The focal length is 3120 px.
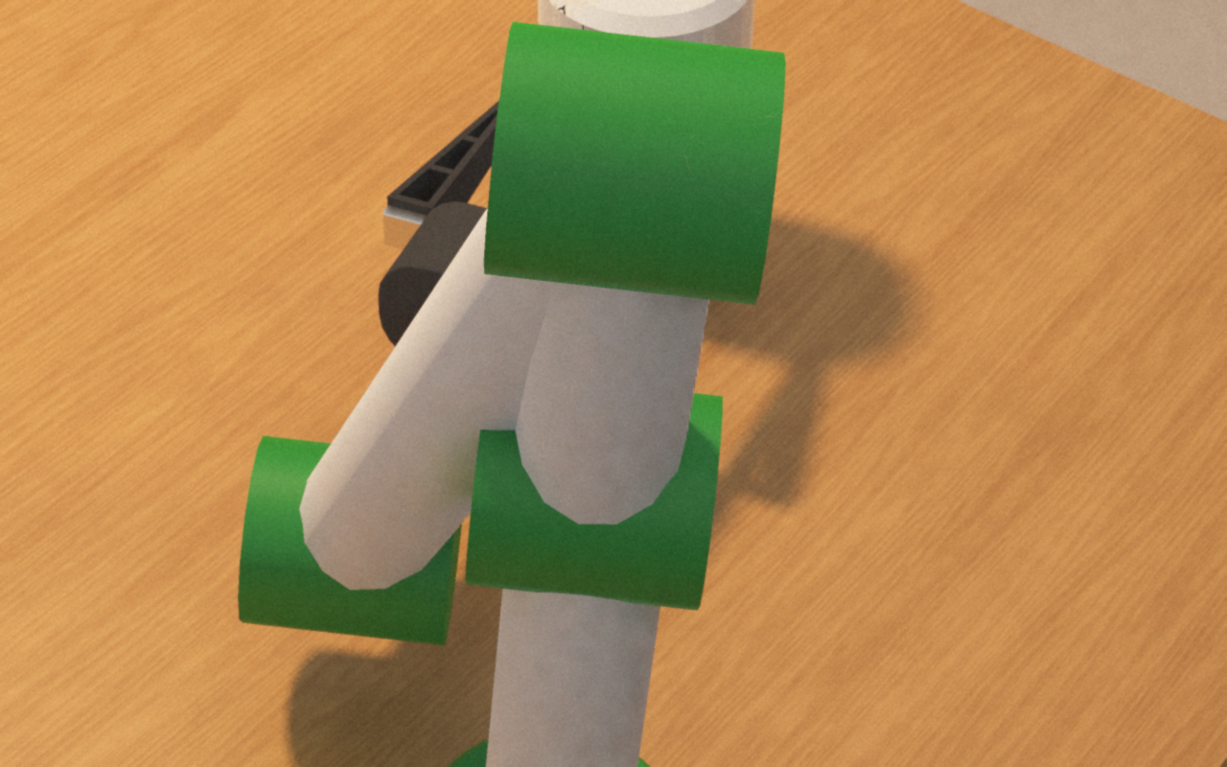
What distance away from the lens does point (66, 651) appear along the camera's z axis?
3.800 feet

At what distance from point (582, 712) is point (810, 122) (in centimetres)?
50.9

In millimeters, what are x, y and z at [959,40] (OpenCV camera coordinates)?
(167, -166, 1506)

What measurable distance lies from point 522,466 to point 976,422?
0.403 meters

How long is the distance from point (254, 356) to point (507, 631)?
0.326 meters

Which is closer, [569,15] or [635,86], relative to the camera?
[635,86]

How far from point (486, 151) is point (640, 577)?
1.207ft

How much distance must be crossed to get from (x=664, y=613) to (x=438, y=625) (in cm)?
13.7

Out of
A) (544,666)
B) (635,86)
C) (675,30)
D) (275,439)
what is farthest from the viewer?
(675,30)

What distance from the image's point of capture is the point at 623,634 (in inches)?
38.70

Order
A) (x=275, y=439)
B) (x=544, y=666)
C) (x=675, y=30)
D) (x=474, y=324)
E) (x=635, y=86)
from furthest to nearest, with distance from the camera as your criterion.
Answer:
(x=675, y=30), (x=275, y=439), (x=544, y=666), (x=474, y=324), (x=635, y=86)

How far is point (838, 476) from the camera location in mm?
1267

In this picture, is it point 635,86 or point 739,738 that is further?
point 739,738

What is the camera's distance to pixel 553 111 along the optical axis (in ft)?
2.622

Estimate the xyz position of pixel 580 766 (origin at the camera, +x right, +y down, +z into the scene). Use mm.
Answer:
(-11, 125, 1020)

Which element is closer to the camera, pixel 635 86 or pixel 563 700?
pixel 635 86

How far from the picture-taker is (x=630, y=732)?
102.2 centimetres

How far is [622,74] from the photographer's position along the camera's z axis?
805mm

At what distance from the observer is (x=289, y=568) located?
1.080 metres

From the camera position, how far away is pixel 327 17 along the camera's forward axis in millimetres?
1474

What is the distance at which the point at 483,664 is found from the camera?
46.14 inches

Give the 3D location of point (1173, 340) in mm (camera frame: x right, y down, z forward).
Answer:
(243, -19, 1351)

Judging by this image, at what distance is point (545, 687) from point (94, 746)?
21.2 cm
